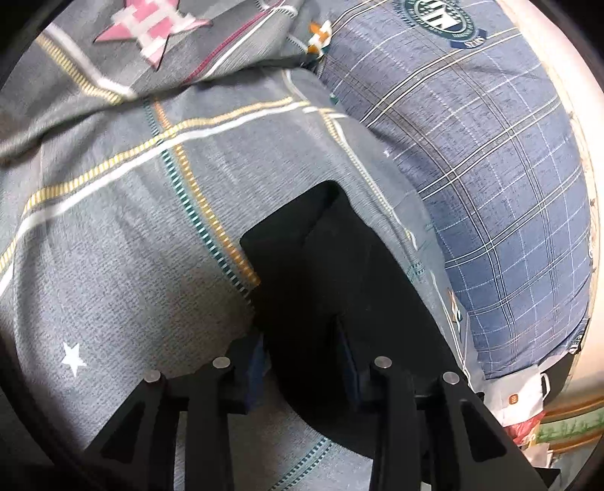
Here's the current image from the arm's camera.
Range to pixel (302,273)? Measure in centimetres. 12.6cm
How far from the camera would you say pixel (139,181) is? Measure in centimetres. 10.3cm
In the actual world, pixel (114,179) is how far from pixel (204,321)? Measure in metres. 0.096m
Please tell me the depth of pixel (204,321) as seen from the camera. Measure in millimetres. 109mm
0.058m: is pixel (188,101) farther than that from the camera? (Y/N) Y
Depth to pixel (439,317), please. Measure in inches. 10.4in
